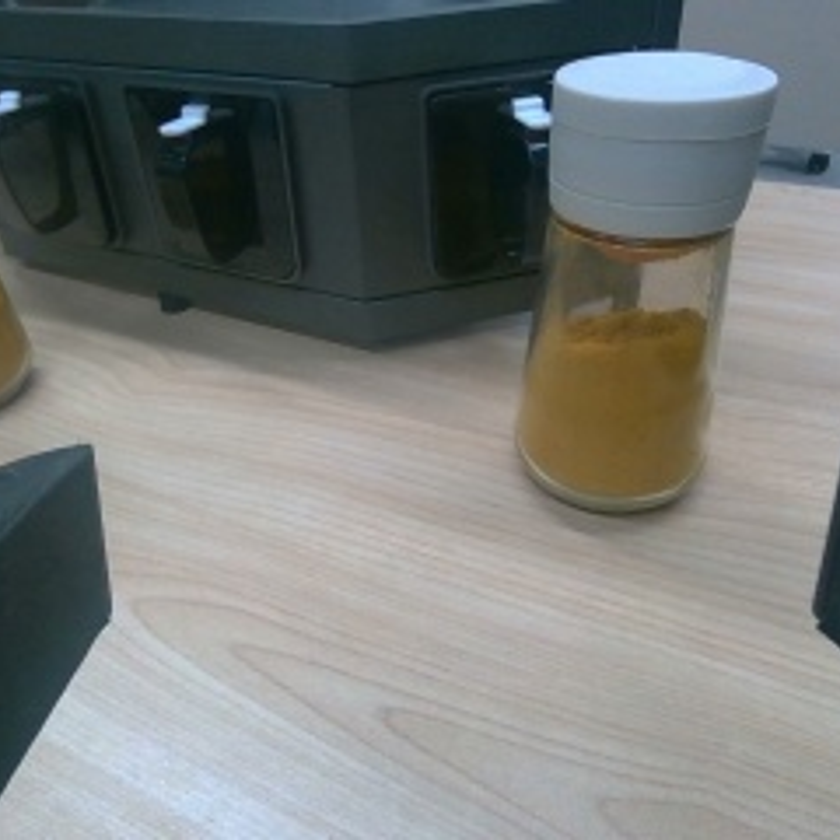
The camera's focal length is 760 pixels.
how big is the jar at pixel (x=659, y=113) lengthwise
(Unit: cm) Return JSON.
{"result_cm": 14.6}
What's the actual width across the jar at pixel (x=659, y=113)? (Unit: cm) Return JSON.
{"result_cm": 5.5}
Give me the depth of the jar at pixel (x=659, y=113). (Unit: cm) Return JSON.
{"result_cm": 19.4}
